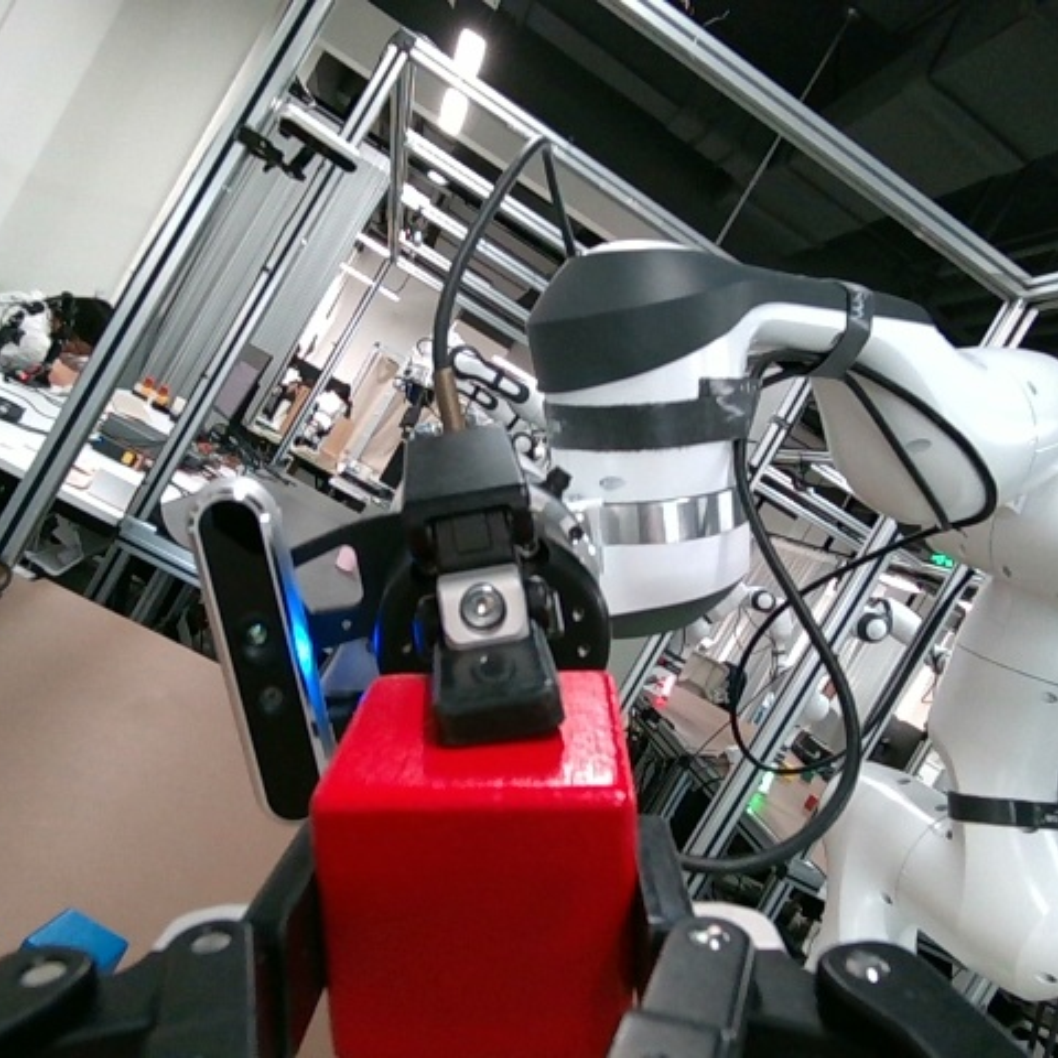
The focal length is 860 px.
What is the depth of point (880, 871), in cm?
74.1
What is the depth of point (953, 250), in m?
1.375
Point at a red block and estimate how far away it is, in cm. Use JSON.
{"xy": [477, 865], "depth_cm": 12.9}
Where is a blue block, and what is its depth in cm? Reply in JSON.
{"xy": [71, 926], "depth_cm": 57.0}
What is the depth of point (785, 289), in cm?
43.2
